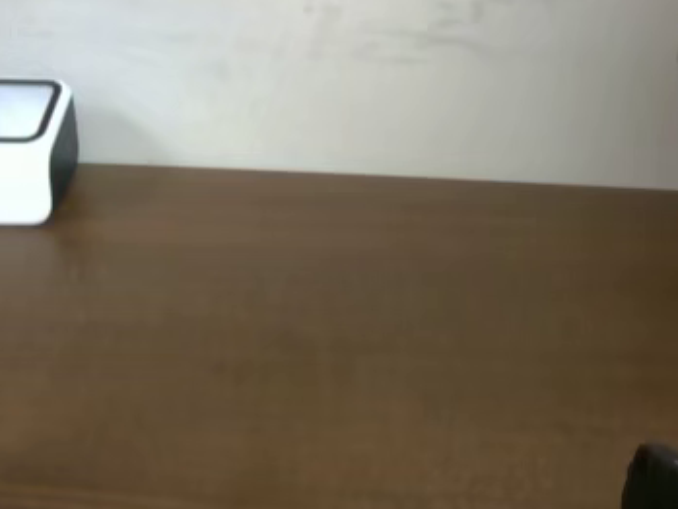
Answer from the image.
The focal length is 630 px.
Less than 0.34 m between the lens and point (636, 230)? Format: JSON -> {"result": false}
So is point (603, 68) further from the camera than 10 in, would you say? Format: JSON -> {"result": true}
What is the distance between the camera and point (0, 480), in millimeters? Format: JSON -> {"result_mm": 286}
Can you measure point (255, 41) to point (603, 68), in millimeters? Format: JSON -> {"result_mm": 320}
